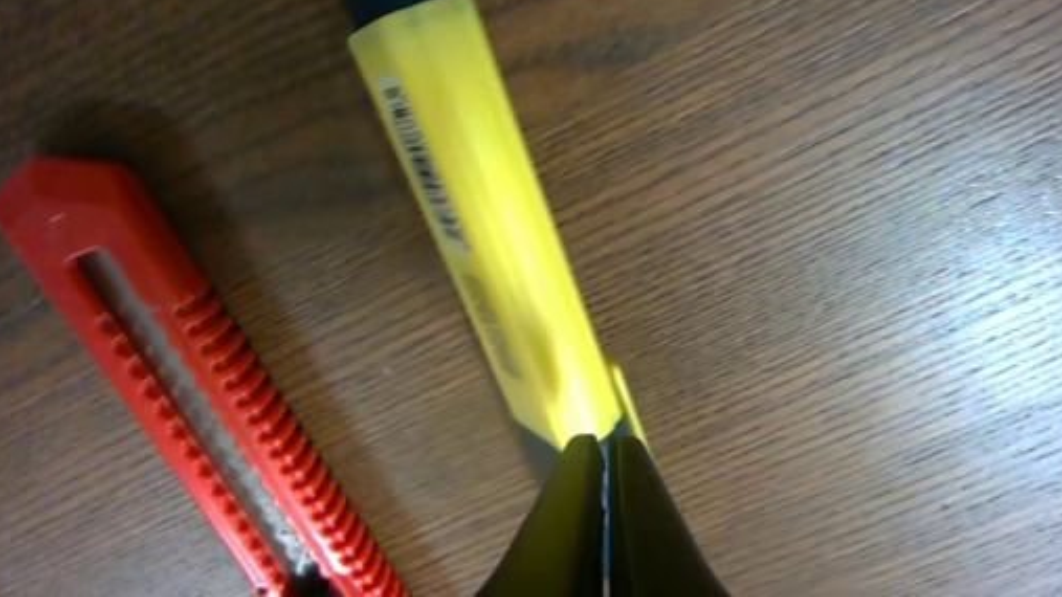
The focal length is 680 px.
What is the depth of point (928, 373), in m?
0.14
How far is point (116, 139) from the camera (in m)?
0.12
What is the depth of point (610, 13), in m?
0.12
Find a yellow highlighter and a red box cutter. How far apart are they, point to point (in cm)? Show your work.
Yellow highlighter: at (419, 40), depth ≈ 9.6 cm
Red box cutter: at (84, 227), depth ≈ 11.5 cm
Gap across the image ≈ 6.8 cm
Depth gap = 11.5 - 9.6 = 1.9 cm
Total distance = √(gap across the image² + depth gap²) = √(6.8² + 1.9²) = 7.1 cm
